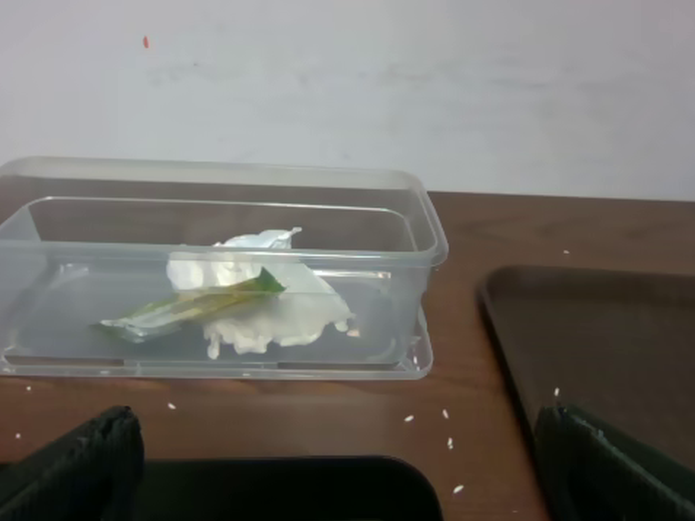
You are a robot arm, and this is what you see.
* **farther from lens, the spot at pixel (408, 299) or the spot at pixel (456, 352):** The spot at pixel (456, 352).
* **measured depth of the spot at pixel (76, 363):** 32.1 centimeters.
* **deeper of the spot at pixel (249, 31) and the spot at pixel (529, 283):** The spot at pixel (249, 31).
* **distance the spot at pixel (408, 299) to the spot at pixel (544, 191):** 41.7 centimeters.
